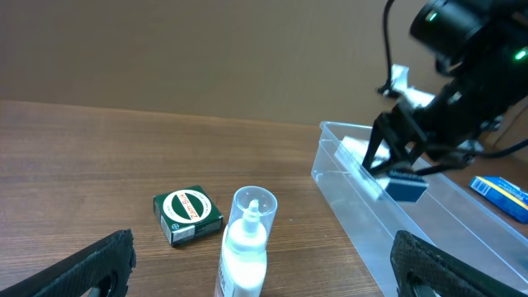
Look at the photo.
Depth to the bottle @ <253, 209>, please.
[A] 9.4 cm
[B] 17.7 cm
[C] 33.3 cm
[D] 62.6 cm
B
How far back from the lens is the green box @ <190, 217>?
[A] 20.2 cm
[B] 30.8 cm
B
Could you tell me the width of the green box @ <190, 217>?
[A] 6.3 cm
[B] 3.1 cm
A
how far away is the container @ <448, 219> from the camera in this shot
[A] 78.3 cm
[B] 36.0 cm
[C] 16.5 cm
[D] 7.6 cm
B
